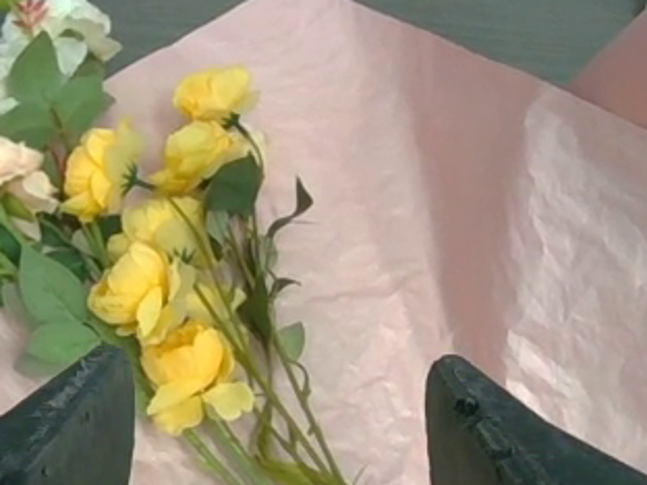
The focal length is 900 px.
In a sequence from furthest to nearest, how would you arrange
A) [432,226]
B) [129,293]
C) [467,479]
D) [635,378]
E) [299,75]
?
1. [299,75]
2. [432,226]
3. [635,378]
4. [129,293]
5. [467,479]

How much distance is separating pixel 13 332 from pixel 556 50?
0.555m

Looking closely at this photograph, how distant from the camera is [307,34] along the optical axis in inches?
27.66

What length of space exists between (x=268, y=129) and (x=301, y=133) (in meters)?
0.024

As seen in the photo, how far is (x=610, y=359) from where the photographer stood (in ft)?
1.718

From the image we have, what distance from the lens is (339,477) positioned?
49.2cm

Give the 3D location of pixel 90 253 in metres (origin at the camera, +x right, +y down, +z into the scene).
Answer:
(-0.137, 0.007, 0.519)

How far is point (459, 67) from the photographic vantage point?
1.982 feet

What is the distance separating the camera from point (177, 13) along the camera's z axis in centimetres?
67.1

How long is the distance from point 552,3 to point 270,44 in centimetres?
31.9

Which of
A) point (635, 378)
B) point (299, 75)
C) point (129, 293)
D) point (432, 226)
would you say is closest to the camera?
point (129, 293)

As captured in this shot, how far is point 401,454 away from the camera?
0.551 meters

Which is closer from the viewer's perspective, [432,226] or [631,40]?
[631,40]

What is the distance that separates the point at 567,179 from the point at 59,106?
303 mm

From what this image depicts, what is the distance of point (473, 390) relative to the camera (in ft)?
0.398

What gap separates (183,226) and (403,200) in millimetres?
186

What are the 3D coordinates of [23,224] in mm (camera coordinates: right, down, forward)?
(-171, -10, 504)

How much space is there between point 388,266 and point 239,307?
0.124 metres

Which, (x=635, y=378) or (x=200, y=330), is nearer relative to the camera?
(x=200, y=330)

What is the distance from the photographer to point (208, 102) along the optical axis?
569mm

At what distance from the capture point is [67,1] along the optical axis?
1.836 ft

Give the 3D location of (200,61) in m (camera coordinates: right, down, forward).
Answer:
(-0.090, -0.131, 0.651)

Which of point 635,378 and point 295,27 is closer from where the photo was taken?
point 635,378
